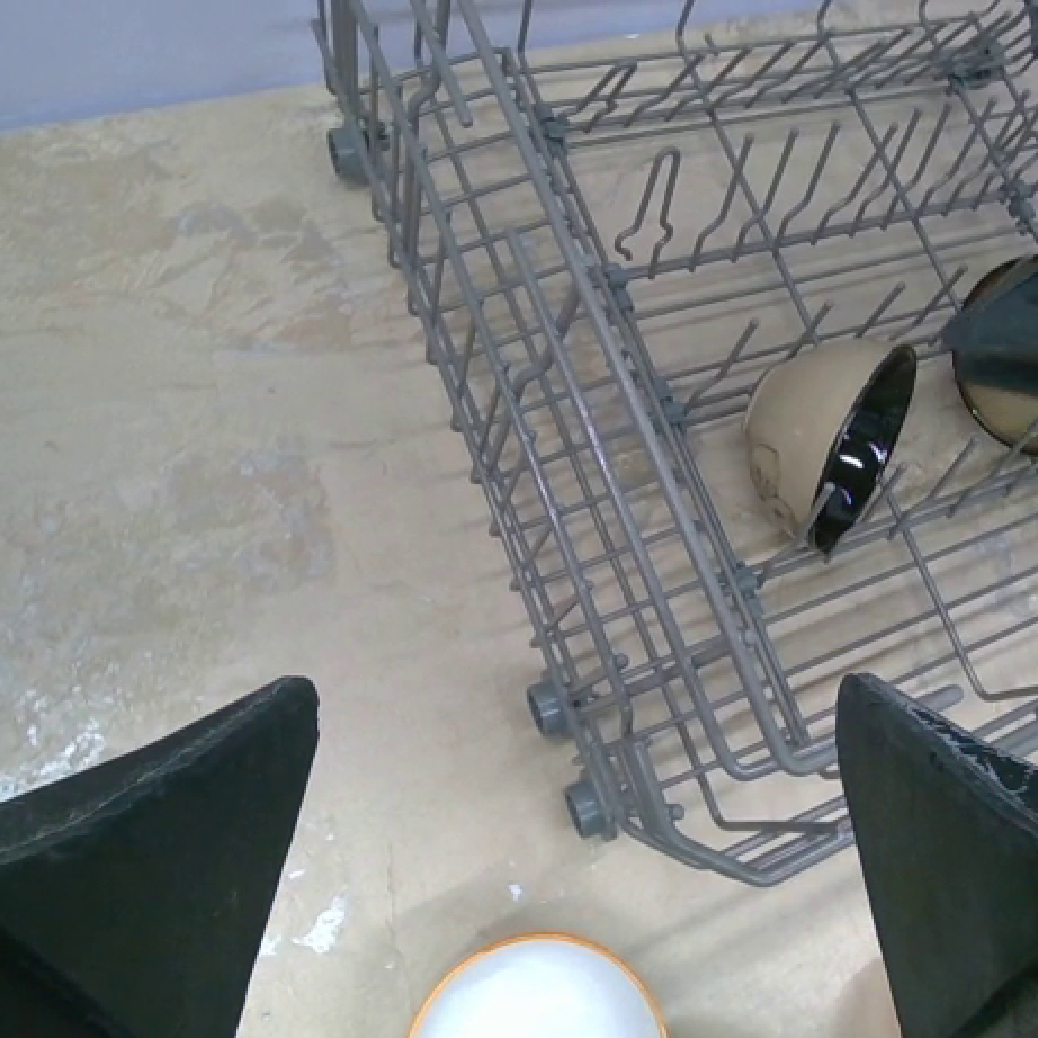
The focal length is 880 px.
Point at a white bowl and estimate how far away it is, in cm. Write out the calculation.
Pixel: (539, 1007)
Edges: (422, 1007), (656, 1007)
Size in pixels = 656 - 422 = 234 px
Actual size ≈ 9.9 cm
Distance = focal length · actual size / size in pixels = 880 · 9.9 / 234 = 37.2 cm
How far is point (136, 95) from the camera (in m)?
0.484
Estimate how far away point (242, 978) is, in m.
0.117
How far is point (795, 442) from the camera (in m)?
0.418
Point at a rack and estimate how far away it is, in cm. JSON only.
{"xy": [629, 224], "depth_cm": 53.2}
